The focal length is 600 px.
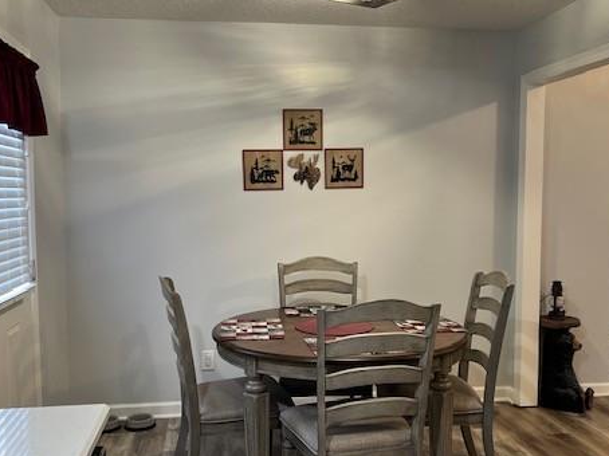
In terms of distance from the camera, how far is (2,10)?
2662 mm

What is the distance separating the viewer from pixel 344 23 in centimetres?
375

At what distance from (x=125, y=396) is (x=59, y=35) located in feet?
7.33

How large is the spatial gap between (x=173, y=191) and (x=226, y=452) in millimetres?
1576

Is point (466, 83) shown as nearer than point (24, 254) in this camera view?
No

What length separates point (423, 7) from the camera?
342 cm

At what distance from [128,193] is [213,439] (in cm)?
156

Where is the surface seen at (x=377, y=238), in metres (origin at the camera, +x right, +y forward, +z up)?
(0.48, 3.92, -0.07)

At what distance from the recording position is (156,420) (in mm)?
3734

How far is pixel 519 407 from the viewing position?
13.0 feet

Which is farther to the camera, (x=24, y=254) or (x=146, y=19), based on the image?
(x=146, y=19)

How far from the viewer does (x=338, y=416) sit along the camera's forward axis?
2.24 metres

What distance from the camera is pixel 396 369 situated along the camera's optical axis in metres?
2.24

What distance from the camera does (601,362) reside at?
415 centimetres

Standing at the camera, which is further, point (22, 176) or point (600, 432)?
point (600, 432)

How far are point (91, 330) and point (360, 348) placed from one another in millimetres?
2166

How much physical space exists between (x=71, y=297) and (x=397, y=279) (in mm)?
2063

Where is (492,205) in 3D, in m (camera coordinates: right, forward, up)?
(1.26, 4.01, 0.15)

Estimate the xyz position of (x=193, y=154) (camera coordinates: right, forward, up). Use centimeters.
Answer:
(-69, 372, 45)

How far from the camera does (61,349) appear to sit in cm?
356

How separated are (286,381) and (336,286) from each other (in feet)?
2.12
